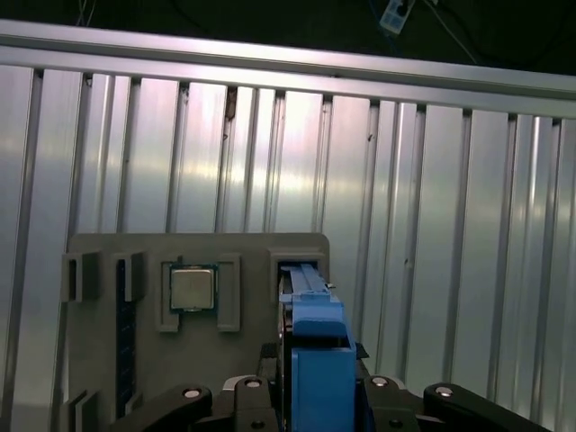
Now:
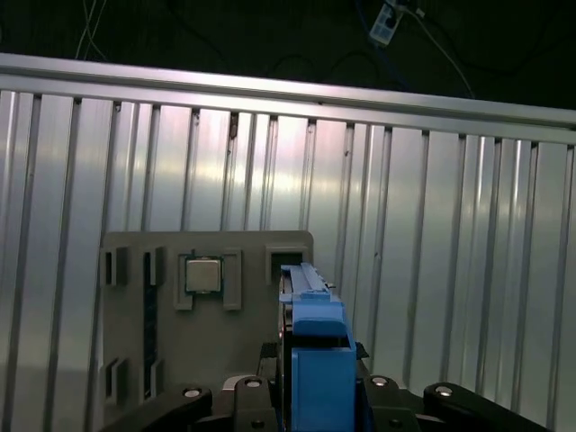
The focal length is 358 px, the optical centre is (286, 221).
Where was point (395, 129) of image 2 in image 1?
[430, 107]
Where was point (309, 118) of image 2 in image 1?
[323, 94]
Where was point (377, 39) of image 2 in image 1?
[388, 28]
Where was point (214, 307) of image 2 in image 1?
[206, 328]
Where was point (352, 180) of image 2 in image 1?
[377, 171]
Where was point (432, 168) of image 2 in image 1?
[475, 156]
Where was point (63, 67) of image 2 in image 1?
[20, 30]
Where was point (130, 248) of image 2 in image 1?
[100, 255]
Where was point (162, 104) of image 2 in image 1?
[143, 77]
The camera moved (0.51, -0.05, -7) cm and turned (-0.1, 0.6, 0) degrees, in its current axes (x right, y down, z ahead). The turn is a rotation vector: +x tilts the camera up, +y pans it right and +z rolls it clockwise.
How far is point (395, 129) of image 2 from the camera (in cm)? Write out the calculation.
Same point in image 1: (430, 107)
Lens distortion: small
Without the rotation = (430, 107) rotated by (0.1, -0.6, 0) degrees = (426, 107)
Parallax in x = 426 − 395 = 31 px
Pixels from centre = 426 − 286 = 140 px
Depth = (focal length × move right − pixels from centre × move ahead) / parallax = (358 × 0.51 − 140 × (-7)) / 31 = (182.58 − (-980)) / 31 = 1162.58 / 31 = 37.5 cm
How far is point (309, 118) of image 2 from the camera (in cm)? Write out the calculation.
Same point in image 1: (323, 94)
Lens distortion: small
Without the rotation = (323, 94) rotated by (0.1, -0.6, 0) degrees = (319, 93)
Parallax in y = 93 − 118 = -25 px
Pixels from centre = 93 − 221 = -128 px
Depth = (focal length × move down − pixels from centre × move ahead) / parallax = (358 × (-0.05) − (-128) × (-7)) / (-25) = (-17.9 − 896) / (-25) = -913.9 / (-25) = 36.6 cm
